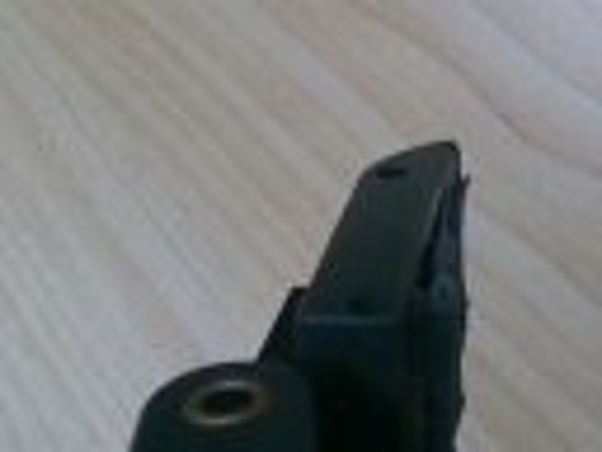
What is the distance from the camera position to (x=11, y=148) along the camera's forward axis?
21.9cm

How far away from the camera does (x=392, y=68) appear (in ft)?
0.654

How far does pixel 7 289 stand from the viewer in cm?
20.9

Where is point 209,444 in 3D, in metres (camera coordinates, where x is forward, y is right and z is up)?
(0.069, -0.005, -0.014)

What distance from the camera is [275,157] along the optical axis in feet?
0.659

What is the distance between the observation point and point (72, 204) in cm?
21.1

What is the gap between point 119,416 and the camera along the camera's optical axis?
0.634ft

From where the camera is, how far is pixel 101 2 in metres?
0.225

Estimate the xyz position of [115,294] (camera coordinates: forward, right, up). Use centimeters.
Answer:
(20.1, -3.2, -1.2)

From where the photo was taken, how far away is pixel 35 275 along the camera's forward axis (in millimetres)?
208

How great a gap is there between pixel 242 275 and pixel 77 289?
1.23 inches

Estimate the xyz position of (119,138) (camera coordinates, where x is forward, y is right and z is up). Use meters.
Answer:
(0.213, -0.034, 0.017)

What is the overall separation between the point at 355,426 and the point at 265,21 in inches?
5.78

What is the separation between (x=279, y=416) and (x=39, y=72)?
16.7 cm

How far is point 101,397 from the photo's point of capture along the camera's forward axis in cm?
19.5

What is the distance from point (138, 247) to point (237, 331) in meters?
0.027
